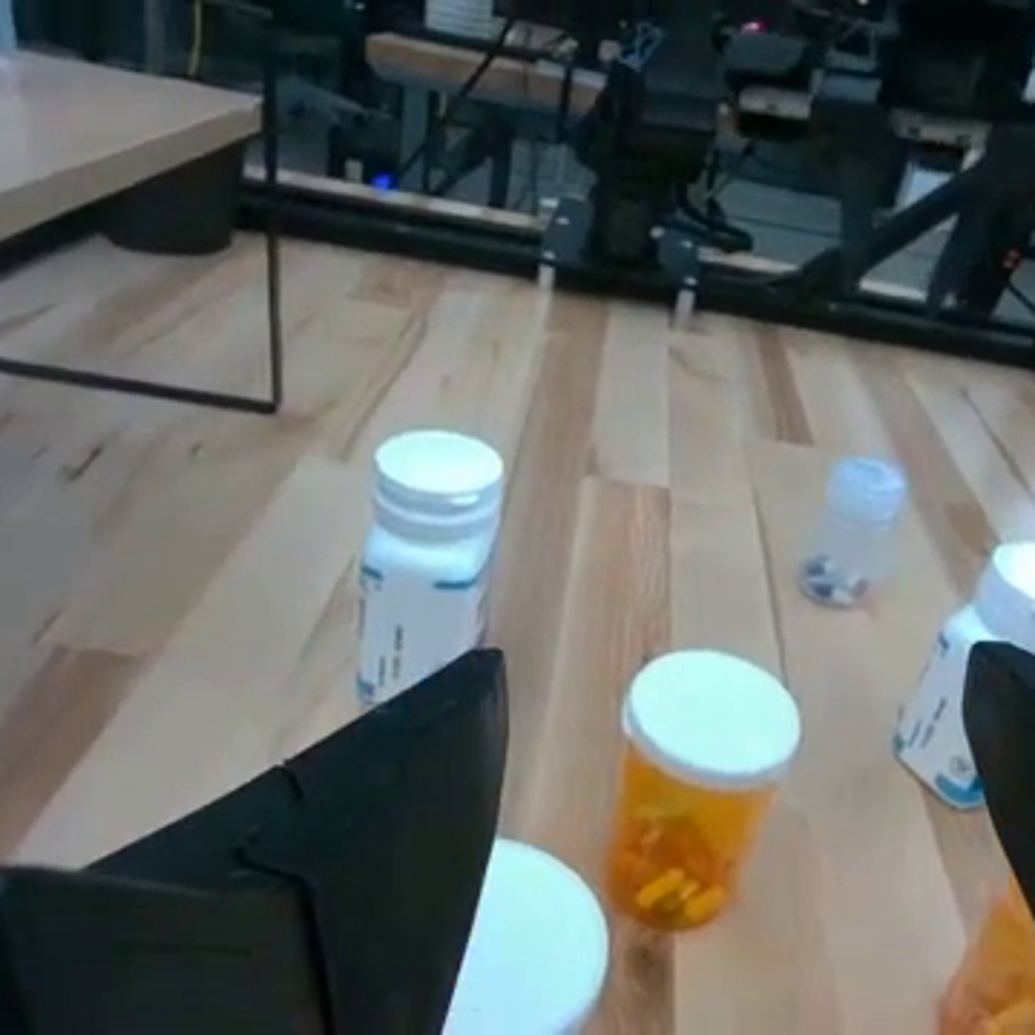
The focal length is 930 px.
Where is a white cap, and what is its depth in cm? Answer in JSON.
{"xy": [708, 714], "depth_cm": 23.3}
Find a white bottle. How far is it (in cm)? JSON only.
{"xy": [441, 470], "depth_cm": 27.9}
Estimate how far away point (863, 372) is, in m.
0.670
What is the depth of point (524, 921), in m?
0.174
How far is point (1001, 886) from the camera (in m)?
0.287
